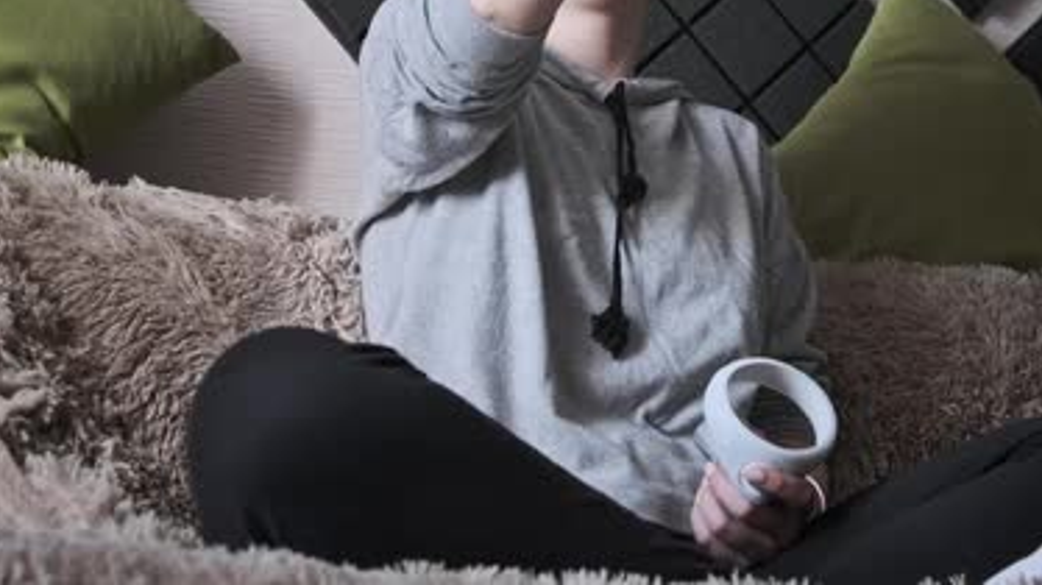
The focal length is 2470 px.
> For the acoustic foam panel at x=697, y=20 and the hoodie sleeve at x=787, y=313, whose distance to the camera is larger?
That's the acoustic foam panel.
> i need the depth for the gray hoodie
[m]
The camera is 2.18 metres from the gray hoodie.
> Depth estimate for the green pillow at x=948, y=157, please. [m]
It's 2.88 metres away.
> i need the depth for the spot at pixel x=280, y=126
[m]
It's 2.78 metres away.
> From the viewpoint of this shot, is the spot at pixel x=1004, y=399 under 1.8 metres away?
No.
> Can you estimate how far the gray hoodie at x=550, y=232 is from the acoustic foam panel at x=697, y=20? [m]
Around 0.82 metres.
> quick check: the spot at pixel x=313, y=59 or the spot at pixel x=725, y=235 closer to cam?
The spot at pixel x=725, y=235 is closest.
